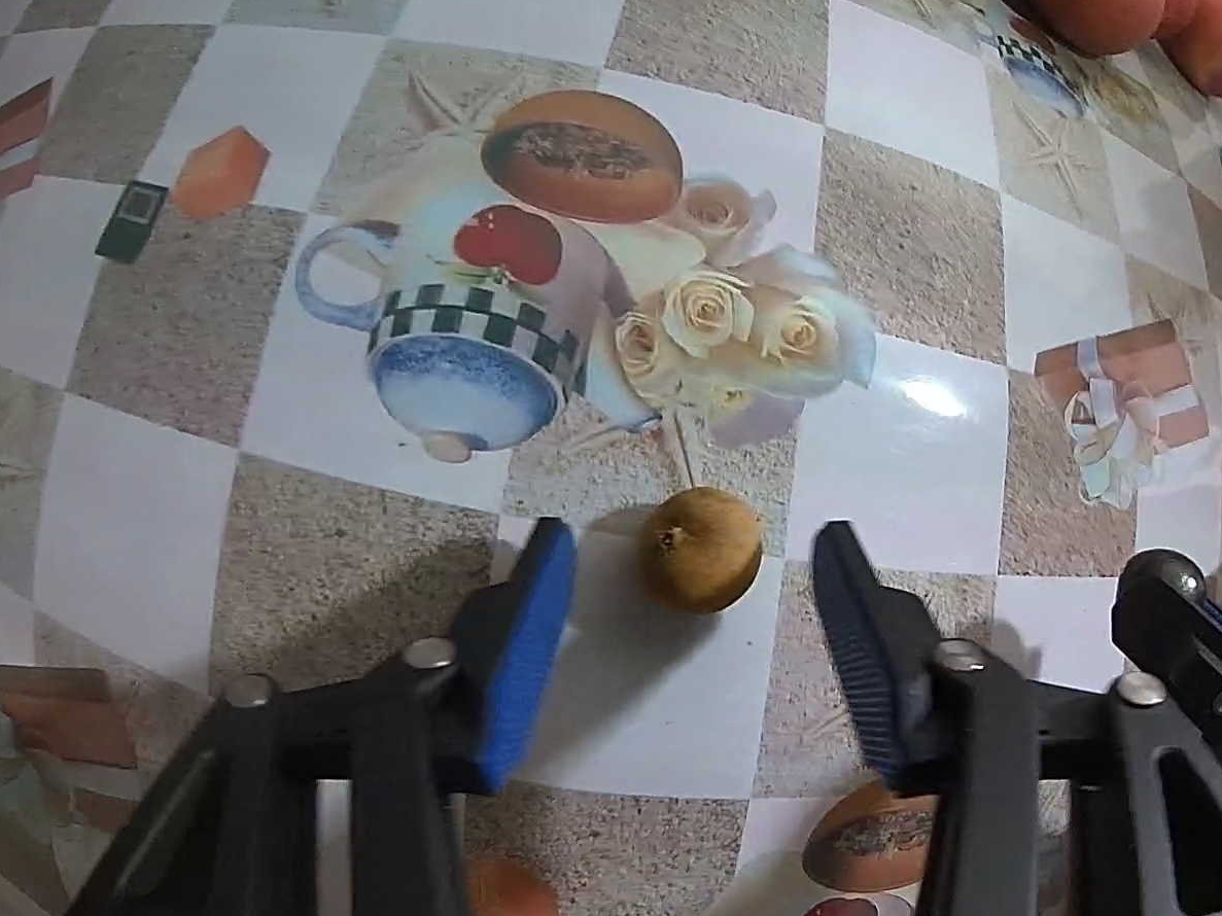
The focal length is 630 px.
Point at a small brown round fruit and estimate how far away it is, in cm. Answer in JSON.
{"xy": [702, 540], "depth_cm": 12.0}
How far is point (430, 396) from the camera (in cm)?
13.6
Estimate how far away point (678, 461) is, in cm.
14.6
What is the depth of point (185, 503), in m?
0.11
